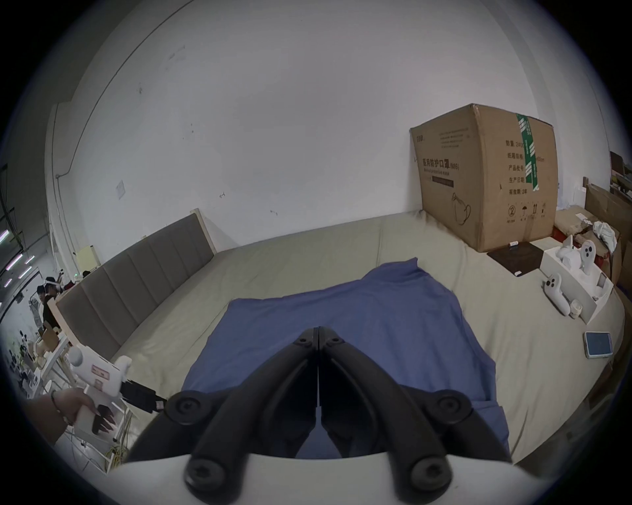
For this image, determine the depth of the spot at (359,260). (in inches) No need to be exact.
26 in

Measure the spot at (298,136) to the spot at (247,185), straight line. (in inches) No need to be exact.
18 in

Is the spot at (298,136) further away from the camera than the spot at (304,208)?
nope

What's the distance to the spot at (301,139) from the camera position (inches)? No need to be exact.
37 in

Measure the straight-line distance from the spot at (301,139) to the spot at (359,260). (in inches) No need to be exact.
31 in

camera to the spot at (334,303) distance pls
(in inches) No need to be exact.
20 in

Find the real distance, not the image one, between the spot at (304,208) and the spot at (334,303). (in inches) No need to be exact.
30 in

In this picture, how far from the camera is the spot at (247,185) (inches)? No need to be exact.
44 in

